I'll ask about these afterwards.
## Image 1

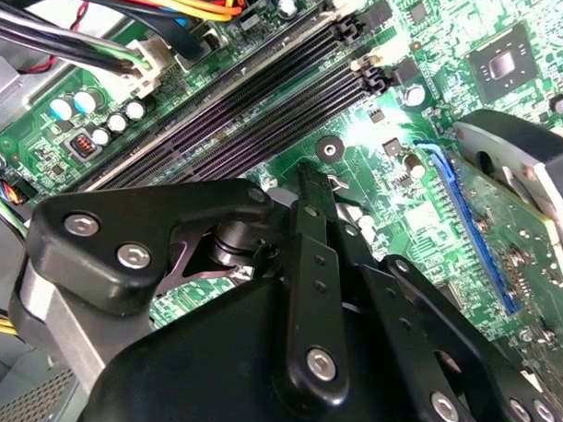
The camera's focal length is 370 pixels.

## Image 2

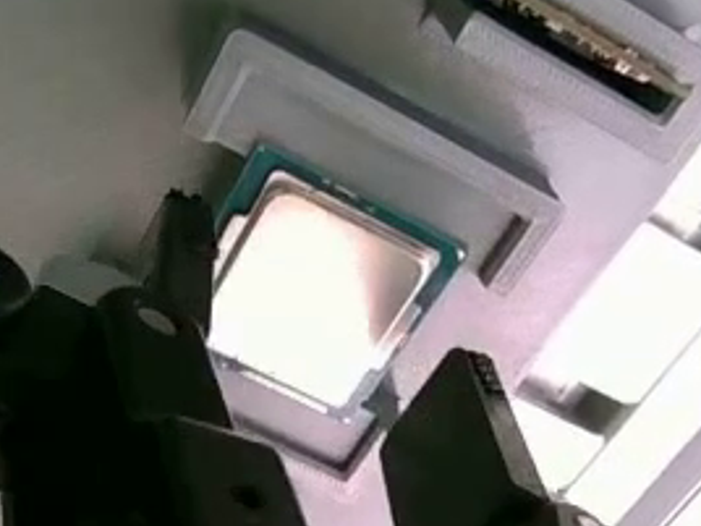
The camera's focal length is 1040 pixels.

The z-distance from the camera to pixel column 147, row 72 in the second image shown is 16.4 cm.
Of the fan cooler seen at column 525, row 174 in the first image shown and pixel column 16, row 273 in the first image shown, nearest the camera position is the fan cooler seen at column 525, row 174 in the first image shown.
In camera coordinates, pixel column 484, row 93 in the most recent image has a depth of 16.9 cm.
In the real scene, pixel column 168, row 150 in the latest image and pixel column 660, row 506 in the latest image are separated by 12.2 cm, point to point.
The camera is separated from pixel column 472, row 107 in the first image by 14.6 cm.
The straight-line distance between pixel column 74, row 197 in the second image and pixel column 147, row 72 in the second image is 2.5 cm.
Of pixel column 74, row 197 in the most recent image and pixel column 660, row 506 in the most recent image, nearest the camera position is pixel column 74, row 197 in the most recent image.
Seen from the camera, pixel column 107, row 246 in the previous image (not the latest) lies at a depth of 7.1 cm.
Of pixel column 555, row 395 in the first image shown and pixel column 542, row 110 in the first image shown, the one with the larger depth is pixel column 555, row 395 in the first image shown.
